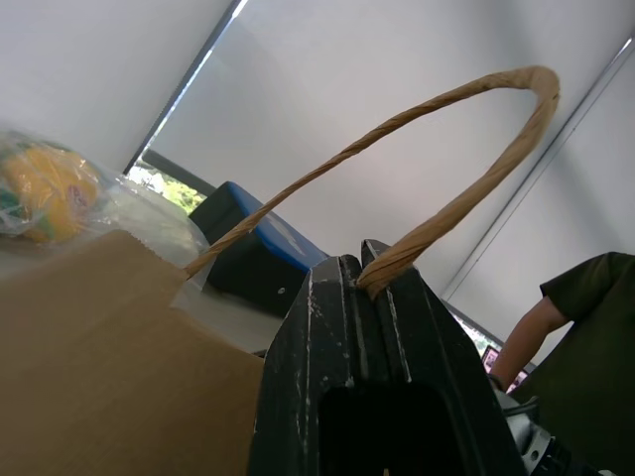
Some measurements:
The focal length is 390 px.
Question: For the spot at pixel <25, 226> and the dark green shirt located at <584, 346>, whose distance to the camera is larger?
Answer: It's the dark green shirt located at <584, 346>.

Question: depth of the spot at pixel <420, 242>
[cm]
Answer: Looks like 6.8 cm.

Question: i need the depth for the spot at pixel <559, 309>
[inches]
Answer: Depth: 37.4 in.

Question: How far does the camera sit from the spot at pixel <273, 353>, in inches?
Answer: Close to 2.5 in.

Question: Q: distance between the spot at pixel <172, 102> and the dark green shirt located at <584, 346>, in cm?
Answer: The distance is about 106.4 cm.

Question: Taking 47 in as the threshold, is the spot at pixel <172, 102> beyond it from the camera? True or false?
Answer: false

